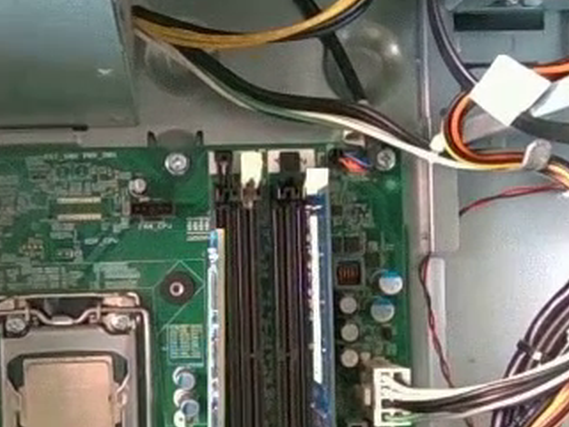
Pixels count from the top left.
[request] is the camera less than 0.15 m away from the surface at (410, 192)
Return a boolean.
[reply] False
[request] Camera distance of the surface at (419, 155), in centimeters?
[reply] Approx. 24.7 cm.
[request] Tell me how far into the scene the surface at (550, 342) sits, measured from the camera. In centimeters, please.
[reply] Approx. 21.1 cm.
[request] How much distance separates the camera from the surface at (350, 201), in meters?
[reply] Approx. 0.254 m.
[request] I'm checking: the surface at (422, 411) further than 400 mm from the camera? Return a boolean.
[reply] False
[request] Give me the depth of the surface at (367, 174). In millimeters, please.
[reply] Approx. 255 mm.
